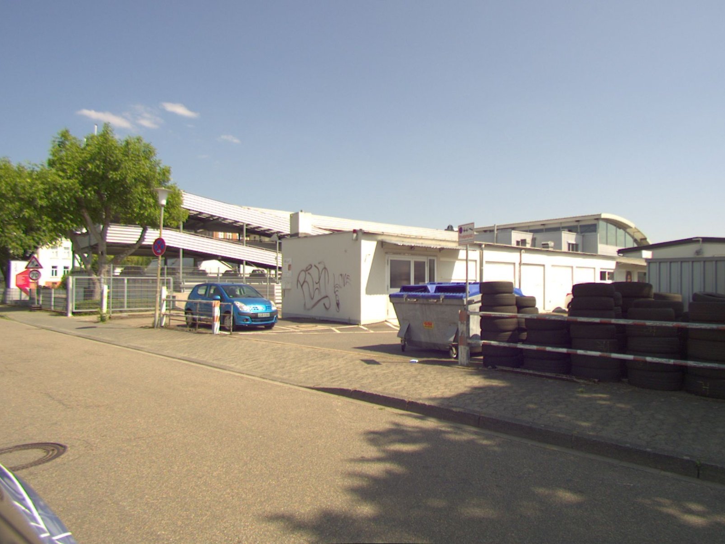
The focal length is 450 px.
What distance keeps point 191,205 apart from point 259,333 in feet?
82.8

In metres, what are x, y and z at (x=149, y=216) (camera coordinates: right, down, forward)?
(-12.13, -3.09, 26.46)

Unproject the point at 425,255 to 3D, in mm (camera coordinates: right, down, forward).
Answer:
(2510, -624, 17772)

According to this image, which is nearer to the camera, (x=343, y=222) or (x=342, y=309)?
(x=342, y=309)

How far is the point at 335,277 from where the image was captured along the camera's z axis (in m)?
17.1

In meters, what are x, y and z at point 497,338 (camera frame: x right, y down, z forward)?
(2.18, 1.05, 7.22)

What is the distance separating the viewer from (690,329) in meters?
5.81

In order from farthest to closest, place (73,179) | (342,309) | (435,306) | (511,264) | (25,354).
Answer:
(73,179), (511,264), (342,309), (25,354), (435,306)

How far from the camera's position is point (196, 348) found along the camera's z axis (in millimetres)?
10927

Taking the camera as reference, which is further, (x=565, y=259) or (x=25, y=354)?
(x=565, y=259)

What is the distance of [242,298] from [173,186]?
60.0 feet

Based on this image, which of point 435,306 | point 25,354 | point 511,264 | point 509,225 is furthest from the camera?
point 509,225

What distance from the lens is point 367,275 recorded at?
16.0m

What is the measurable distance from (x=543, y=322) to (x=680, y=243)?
1575 inches

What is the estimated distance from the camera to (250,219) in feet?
126

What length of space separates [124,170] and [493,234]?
43783mm

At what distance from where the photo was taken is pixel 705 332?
5.36 meters

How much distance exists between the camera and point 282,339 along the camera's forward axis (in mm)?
11820

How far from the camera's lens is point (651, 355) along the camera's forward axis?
5708 millimetres

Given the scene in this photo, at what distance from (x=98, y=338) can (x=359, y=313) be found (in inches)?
314

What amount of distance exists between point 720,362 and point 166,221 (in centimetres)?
2781

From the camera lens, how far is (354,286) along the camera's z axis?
52.7 ft
